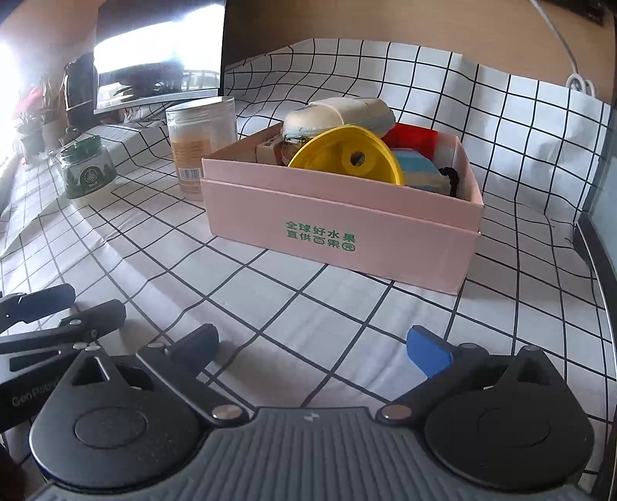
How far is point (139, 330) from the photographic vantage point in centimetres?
15.5

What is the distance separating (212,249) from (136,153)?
1.121ft

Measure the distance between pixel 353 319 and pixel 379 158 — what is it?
0.111 m

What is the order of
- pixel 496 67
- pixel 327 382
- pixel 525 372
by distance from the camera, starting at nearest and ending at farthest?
pixel 525 372 < pixel 327 382 < pixel 496 67

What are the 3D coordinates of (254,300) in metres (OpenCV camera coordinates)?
(-0.035, 0.025, 0.179)

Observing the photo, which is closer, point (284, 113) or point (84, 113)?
point (284, 113)

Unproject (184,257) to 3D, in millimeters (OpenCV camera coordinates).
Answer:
(-98, -3, 211)

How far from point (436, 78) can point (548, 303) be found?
300 mm

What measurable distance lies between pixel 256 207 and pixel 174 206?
13.5cm

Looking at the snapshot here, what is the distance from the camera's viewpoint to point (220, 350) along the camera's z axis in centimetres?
14.9

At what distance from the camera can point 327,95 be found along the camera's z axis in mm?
380

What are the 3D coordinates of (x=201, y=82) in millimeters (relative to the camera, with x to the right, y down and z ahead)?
(-180, -294, 389)

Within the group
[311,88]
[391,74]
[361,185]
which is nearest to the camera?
[361,185]

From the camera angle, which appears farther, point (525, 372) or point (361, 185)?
point (361, 185)

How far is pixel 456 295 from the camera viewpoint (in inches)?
7.11

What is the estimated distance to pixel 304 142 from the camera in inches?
8.34

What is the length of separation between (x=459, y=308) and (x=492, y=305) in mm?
29

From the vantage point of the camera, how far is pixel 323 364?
14.4cm

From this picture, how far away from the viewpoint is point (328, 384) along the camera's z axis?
13.5cm

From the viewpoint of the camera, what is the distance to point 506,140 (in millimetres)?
282

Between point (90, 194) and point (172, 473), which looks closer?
point (172, 473)

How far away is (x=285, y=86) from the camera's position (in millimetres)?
420

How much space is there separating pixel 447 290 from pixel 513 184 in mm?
236
